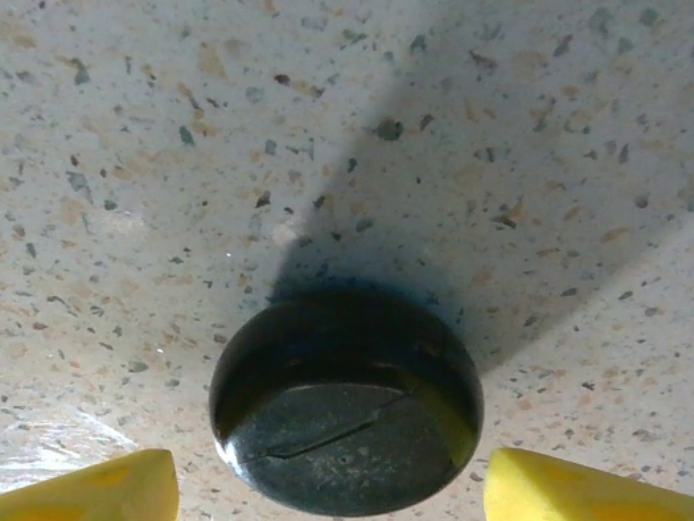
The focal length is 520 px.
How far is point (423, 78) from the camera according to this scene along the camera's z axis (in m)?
0.074

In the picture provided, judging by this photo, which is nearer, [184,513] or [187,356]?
[187,356]

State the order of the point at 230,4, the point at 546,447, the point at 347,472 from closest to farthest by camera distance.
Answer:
the point at 230,4 → the point at 347,472 → the point at 546,447

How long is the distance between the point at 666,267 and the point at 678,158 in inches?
0.79

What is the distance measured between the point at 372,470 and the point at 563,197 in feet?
0.185

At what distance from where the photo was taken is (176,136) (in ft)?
0.259

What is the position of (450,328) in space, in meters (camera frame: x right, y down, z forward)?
(0.019, 0.013, 0.096)

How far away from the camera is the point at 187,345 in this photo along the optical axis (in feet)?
0.333

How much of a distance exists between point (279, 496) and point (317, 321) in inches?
1.48

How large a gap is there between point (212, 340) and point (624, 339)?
7.9cm

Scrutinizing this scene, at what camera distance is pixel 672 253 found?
88 mm

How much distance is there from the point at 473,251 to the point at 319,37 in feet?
0.138

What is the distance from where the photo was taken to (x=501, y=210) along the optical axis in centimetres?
8.5

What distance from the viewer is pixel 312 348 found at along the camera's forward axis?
0.268 ft

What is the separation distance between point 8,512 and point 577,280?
0.309 ft

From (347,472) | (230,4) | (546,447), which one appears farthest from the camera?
(546,447)

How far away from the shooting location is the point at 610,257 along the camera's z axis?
8.9cm

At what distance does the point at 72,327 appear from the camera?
100 millimetres

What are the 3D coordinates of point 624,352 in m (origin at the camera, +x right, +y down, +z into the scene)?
(0.053, 0.018, 0.100)

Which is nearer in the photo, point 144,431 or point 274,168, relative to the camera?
point 274,168

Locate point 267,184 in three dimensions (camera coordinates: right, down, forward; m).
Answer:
(-0.013, -0.012, 0.083)

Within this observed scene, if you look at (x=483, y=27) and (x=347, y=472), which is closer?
(x=483, y=27)

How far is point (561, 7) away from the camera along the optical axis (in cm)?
6.9
